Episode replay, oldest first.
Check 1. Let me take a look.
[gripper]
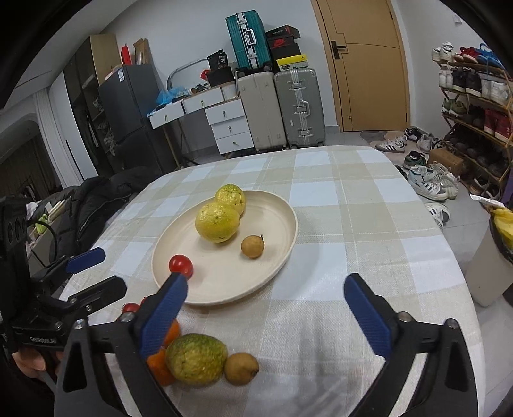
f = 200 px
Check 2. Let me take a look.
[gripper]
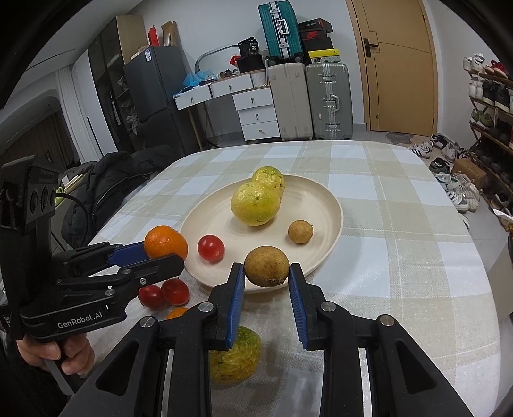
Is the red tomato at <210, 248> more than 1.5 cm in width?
Yes
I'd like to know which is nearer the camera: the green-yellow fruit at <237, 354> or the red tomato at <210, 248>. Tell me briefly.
That's the green-yellow fruit.
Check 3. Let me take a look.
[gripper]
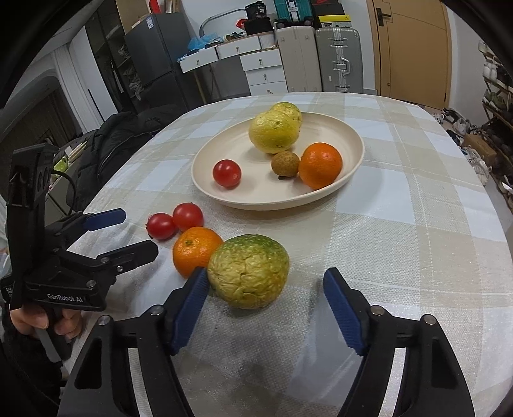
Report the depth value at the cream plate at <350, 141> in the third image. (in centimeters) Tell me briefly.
Roughly 20.5 cm from the viewpoint.
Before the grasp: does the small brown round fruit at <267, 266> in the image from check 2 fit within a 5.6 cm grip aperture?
Yes
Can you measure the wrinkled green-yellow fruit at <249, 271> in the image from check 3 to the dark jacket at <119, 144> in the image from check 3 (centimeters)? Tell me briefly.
About 82.5 cm, straight-line.
